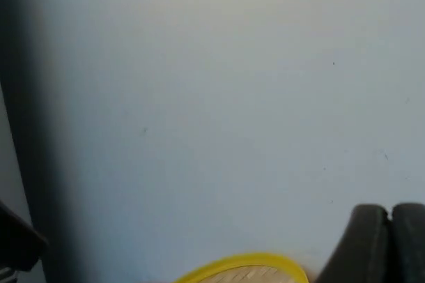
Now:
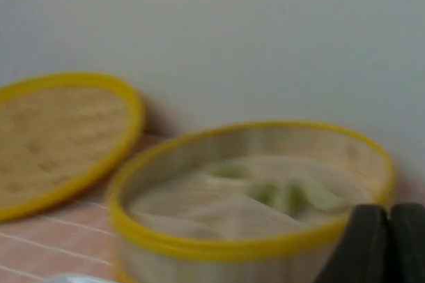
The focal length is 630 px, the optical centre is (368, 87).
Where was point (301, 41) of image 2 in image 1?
out of view
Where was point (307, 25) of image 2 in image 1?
out of view
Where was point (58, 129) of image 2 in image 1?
out of view
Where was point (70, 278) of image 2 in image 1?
out of view
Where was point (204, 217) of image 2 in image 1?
out of view
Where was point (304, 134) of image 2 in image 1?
out of view
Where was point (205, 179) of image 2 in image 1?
out of view
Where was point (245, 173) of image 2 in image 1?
out of view
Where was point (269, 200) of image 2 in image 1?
out of view
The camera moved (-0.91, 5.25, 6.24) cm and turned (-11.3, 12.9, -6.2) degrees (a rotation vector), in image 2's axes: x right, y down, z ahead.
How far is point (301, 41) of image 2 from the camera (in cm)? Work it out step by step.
Match in image 1: out of view, so can't triangulate
Depth by eye ≈ 71.7 cm
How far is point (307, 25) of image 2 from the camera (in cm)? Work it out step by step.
Match in image 1: out of view, so can't triangulate
Depth by eye ≈ 70.6 cm
